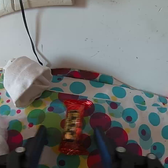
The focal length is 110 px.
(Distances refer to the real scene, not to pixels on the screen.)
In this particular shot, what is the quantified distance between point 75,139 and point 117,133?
56 millimetres

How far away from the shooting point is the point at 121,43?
144mm

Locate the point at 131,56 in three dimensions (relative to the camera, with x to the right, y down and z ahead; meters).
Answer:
(0.073, -0.043, 0.154)

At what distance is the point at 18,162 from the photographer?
0.049 meters

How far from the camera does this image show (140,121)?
136mm

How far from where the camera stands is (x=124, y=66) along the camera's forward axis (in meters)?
0.168

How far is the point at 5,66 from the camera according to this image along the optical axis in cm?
13.3

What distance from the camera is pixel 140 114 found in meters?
0.146

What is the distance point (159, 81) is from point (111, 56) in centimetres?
10.4

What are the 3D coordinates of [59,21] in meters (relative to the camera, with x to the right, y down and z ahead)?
(-0.030, -0.087, 0.133)

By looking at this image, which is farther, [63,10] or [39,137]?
[63,10]

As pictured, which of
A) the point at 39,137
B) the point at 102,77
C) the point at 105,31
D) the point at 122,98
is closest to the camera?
the point at 39,137

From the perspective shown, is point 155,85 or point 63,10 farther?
point 155,85

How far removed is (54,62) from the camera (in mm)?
182

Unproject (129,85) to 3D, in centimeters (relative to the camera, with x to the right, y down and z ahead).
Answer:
(8.3, 0.1, 19.0)

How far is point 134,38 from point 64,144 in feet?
0.516

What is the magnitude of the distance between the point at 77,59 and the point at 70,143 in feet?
0.404

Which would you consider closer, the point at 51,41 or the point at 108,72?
the point at 51,41

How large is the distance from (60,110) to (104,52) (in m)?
0.103

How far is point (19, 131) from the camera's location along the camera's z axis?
109mm

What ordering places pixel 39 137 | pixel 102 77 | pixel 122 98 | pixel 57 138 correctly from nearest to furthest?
pixel 39 137 → pixel 57 138 → pixel 122 98 → pixel 102 77

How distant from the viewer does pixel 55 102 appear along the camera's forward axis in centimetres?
14.6

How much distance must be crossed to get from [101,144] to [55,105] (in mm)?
82
